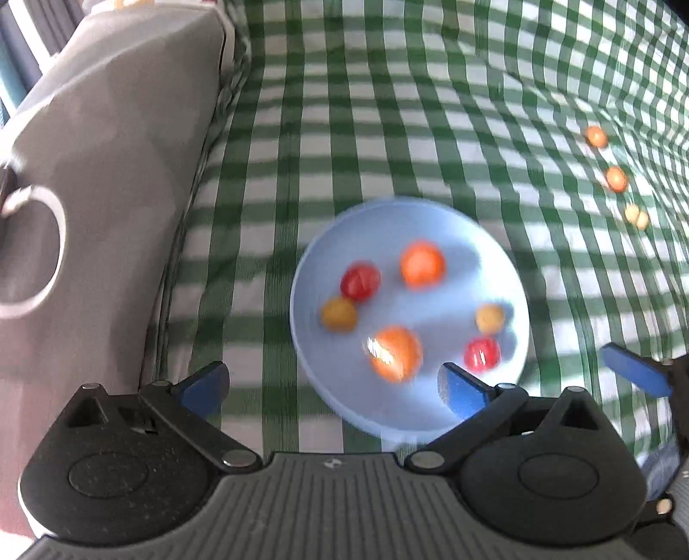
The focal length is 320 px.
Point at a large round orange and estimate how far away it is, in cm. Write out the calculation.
Position in the image: (422, 263)
Edges: (415, 242), (429, 285)
Apparent span = sqrt((429 - 415)^2 + (285 - 242)^2) = 45 px
Real span: about 3.7 cm
Depth = focal length * real span / apparent span = 320 * 3.7 / 45 = 26.3 cm
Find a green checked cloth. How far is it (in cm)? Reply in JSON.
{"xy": [465, 104], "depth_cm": 36.8}
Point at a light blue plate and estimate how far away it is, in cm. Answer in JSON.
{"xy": [374, 232], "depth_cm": 27.1}
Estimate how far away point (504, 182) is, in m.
0.321
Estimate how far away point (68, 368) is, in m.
0.125
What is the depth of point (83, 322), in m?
0.139
